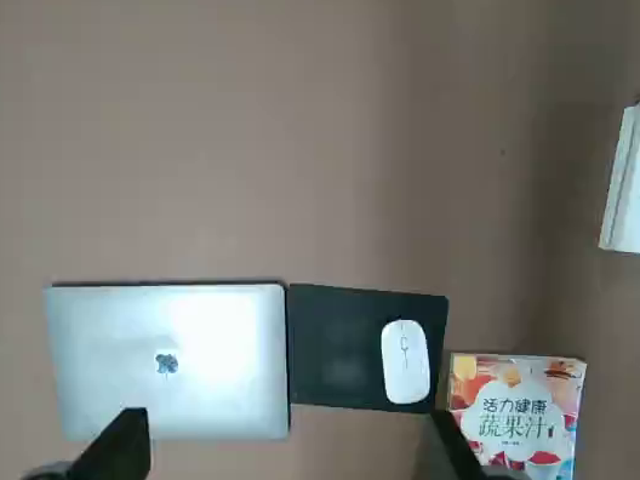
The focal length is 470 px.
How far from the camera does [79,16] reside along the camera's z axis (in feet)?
1.83

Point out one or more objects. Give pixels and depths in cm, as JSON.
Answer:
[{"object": "laptop", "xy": [170, 360], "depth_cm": 60.2}]

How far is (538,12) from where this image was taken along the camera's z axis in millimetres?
562

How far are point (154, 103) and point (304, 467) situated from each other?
0.51 metres

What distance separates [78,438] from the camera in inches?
24.28

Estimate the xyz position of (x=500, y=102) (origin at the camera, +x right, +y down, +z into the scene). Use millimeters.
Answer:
(216, -165, 574)

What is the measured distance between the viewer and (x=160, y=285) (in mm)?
597

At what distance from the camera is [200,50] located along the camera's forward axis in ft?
1.85

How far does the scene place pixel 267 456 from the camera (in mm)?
629

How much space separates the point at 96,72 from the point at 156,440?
479 millimetres

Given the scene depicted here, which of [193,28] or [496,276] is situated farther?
[496,276]

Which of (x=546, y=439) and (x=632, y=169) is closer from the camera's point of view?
(x=632, y=169)

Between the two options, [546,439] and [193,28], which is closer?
[193,28]

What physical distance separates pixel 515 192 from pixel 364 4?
11.39 inches

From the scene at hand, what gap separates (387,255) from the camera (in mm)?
596

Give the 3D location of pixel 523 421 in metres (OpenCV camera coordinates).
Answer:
(0.268, 0.240, 0.609)

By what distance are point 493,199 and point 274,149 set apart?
27.8 centimetres

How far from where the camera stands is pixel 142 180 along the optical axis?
1.910 feet
